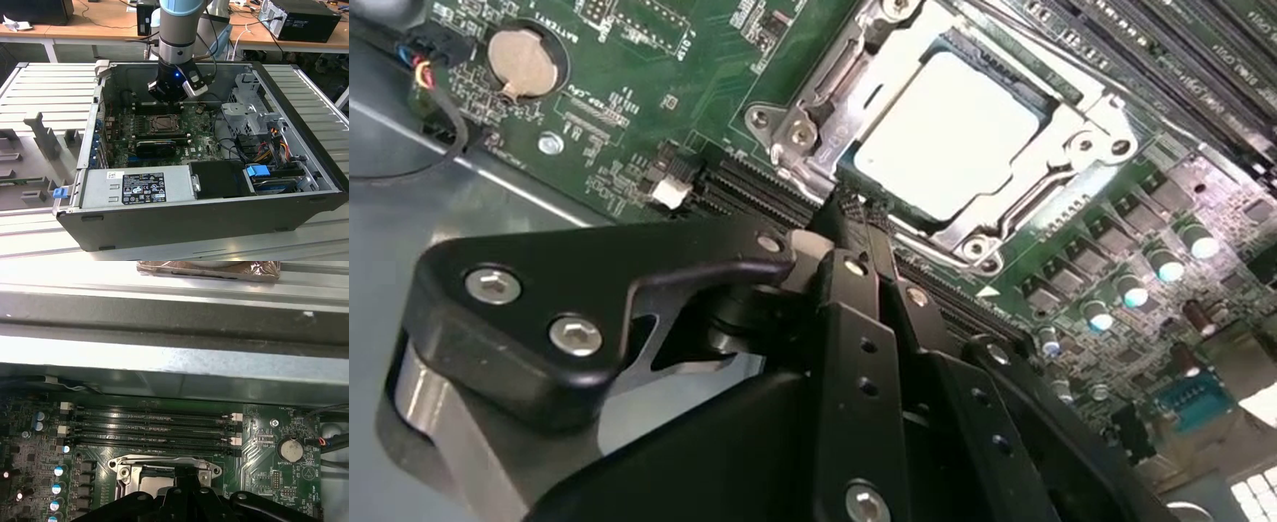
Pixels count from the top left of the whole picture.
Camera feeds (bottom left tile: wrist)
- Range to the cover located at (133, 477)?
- about 18.7 cm
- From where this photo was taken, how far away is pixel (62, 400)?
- about 20.1 cm
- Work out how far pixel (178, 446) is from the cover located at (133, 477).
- about 4.7 cm
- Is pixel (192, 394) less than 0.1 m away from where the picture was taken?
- no
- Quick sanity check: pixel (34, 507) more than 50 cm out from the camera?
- no
